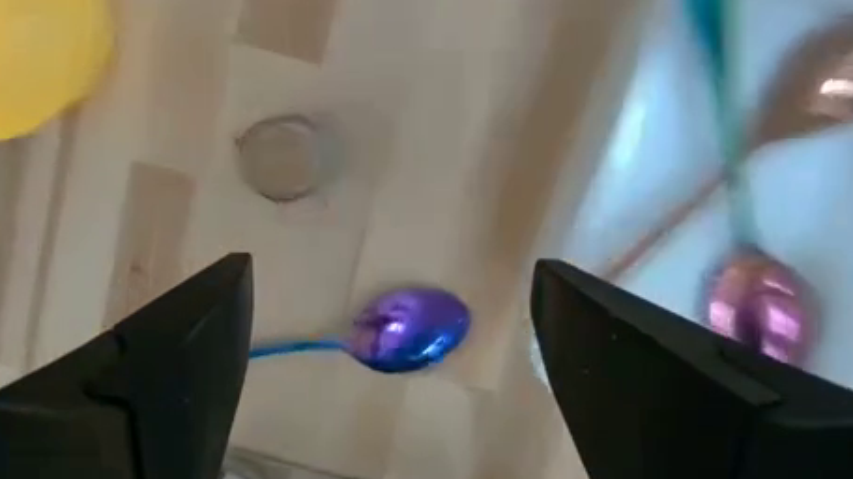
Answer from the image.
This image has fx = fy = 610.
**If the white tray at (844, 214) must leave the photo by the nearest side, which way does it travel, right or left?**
right

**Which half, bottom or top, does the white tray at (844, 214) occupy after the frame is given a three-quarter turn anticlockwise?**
bottom

